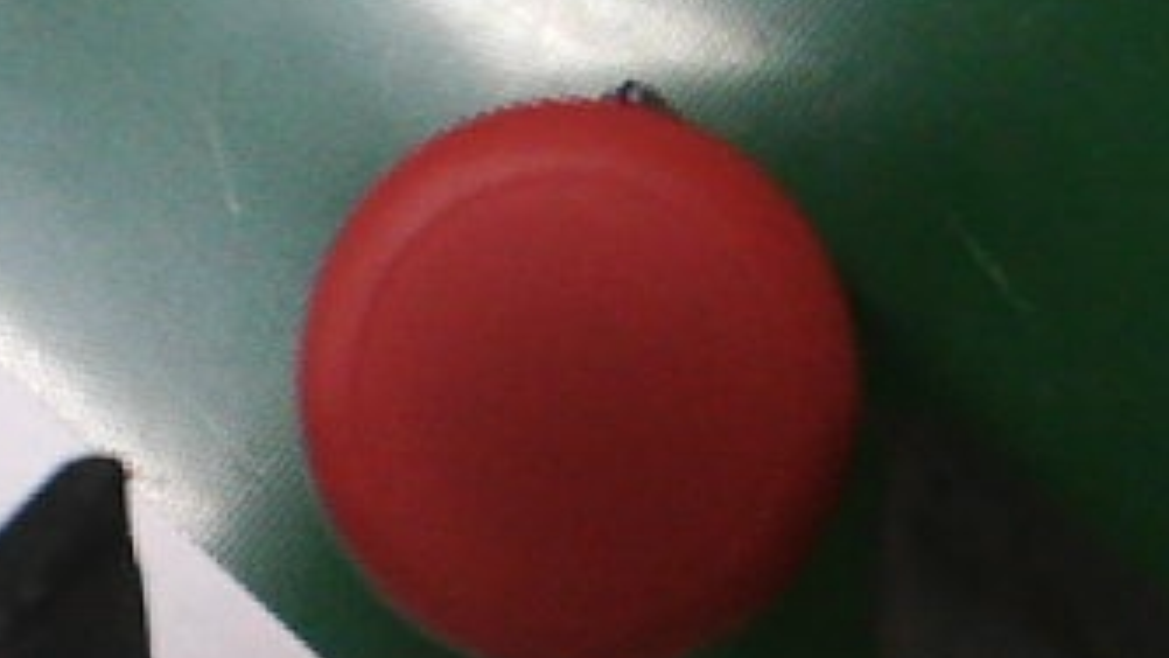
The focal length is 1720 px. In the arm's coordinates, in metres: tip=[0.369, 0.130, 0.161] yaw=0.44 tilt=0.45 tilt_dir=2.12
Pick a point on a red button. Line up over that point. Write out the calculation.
Red button: pixel (586, 386)
Going straight down, the gripper lands at: (544, 548)
Offset right in the picture ≈ 0.003 m
Offset up in the picture ≈ 0.012 m
Picture right, in the arm's axes = (cos(yaw), sin(yaw)) = (cos(0.44), sin(0.44)) = (0.905, 0.426)
Picture up, in the arm's axes = (-sin(yaw), cos(yaw)) = (-0.426, 0.905)
Move = offset right · picture right + offset up · picture up = 0.003 · (0.905, 0.426) + 0.012 · (-0.426, 0.905) = (-0.002, 0.012) m
Goal = tip + move = (0.369, 0.130) + (-0.002, 0.012) = (0.367, 0.142) m
Length of the move = √((-0.002)² + 0.012²) = 0.012 m
Lined up before the move (within 0.02 m)? 0.012 < 0.02, so yes
